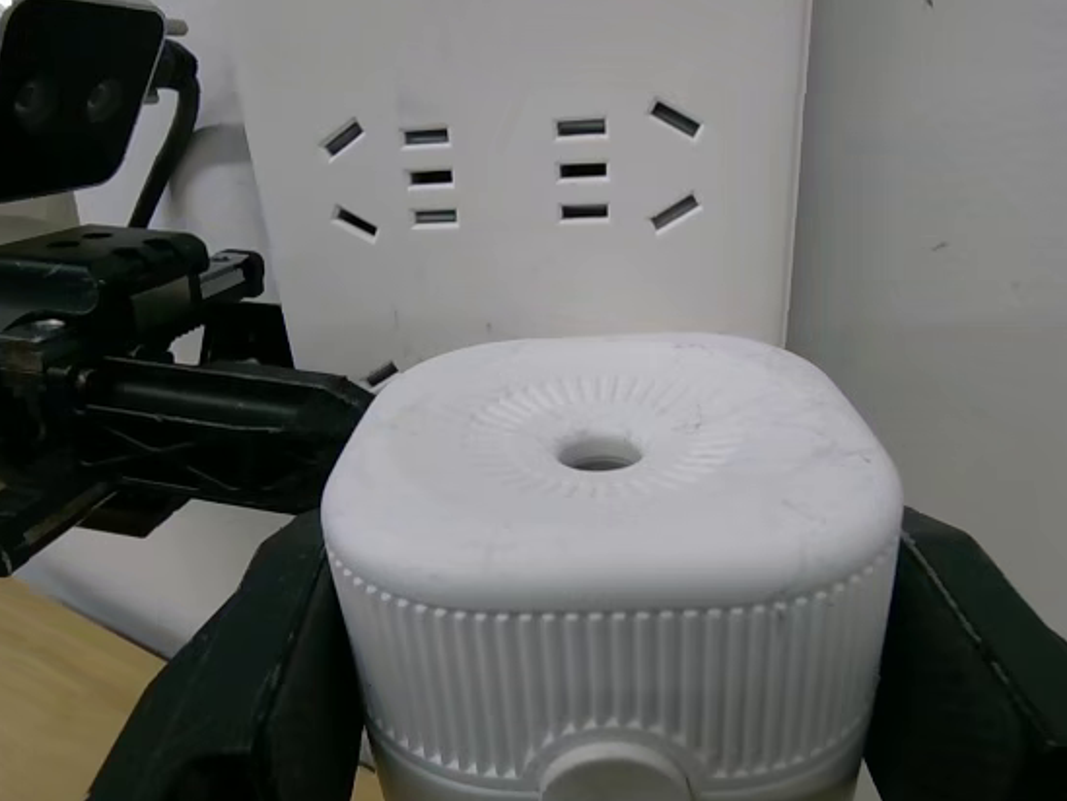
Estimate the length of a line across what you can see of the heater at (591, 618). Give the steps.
Real size ≈ 5.1 cm
Opposite edges: (344, 618), (887, 618)
Apparent size = 887 - 344 = 543 px
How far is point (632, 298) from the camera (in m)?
0.118
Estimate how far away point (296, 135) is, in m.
0.117
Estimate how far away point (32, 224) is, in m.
0.157
